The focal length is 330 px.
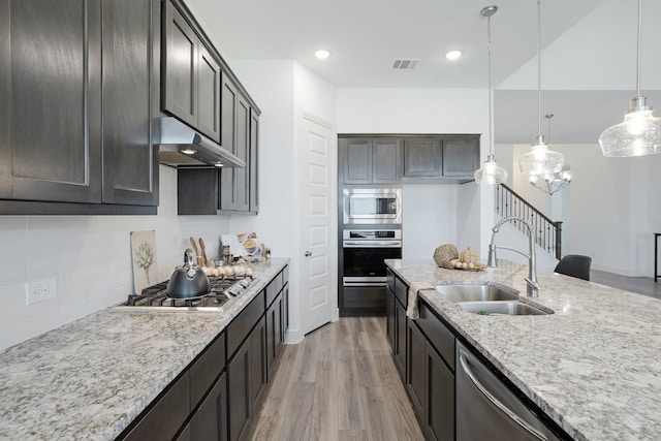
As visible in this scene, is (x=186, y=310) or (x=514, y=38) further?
(x=514, y=38)

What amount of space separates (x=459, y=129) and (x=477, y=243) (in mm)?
1577

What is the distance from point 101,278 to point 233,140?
1449 mm

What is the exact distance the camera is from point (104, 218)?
65.7 inches

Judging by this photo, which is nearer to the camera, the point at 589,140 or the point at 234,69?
the point at 234,69

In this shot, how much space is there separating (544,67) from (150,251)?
5.06 metres

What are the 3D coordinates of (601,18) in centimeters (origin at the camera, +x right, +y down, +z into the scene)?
(359, -268, 432)

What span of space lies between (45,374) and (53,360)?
112 millimetres

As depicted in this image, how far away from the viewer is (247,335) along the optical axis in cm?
191

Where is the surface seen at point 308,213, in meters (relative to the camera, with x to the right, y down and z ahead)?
(-0.26, -0.08, 3.82)

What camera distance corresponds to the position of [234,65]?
368 cm

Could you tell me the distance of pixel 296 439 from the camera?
2.05 meters

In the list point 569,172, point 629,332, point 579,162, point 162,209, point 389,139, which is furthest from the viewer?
point 579,162

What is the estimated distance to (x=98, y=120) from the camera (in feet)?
3.67

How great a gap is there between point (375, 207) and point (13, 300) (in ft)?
12.2

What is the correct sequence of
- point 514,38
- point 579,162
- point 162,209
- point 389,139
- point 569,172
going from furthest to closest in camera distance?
1. point 579,162
2. point 569,172
3. point 389,139
4. point 514,38
5. point 162,209

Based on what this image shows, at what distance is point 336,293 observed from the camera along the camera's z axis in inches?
172

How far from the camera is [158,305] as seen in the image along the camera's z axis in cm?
165

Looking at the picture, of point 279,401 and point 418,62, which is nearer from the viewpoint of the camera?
point 279,401

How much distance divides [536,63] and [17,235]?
5302 mm

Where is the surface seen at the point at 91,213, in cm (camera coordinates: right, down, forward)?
(-81, -2, 111)

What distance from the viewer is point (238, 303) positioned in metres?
1.76

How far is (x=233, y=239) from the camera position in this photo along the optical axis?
3355 millimetres
